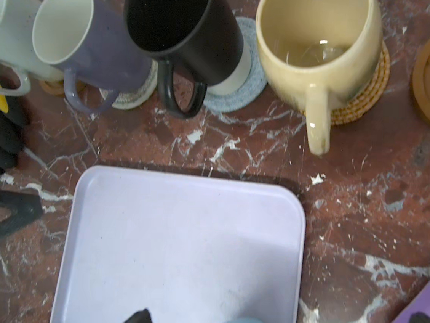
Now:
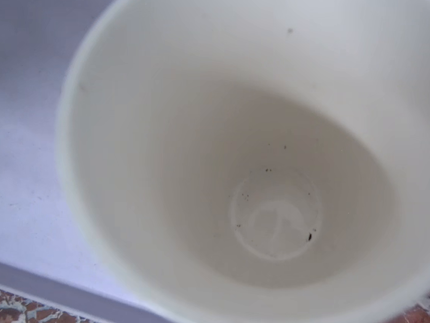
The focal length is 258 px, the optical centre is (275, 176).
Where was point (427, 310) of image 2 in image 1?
out of view
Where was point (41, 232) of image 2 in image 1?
out of view
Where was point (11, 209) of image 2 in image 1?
out of view
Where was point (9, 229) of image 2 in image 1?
out of view
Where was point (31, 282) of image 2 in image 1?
out of view
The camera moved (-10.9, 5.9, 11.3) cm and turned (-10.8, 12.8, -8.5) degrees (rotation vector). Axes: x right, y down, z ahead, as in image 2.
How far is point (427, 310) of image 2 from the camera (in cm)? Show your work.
Match in image 1: out of view, so can't triangulate
Depth: about 15.8 cm
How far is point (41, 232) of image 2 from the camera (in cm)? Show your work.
Match in image 1: out of view, so can't triangulate
Depth: about 16.7 cm
